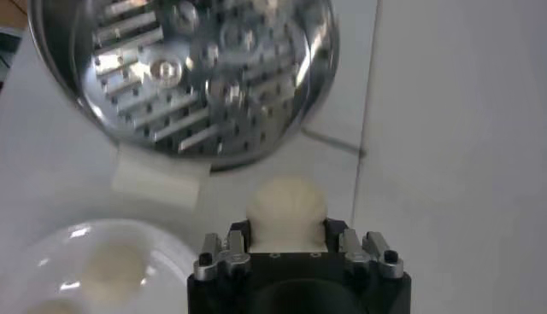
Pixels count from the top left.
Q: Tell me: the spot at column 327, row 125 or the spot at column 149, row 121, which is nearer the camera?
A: The spot at column 149, row 121 is nearer.
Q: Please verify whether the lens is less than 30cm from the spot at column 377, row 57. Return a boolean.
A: False
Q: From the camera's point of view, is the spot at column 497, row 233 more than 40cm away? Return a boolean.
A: True
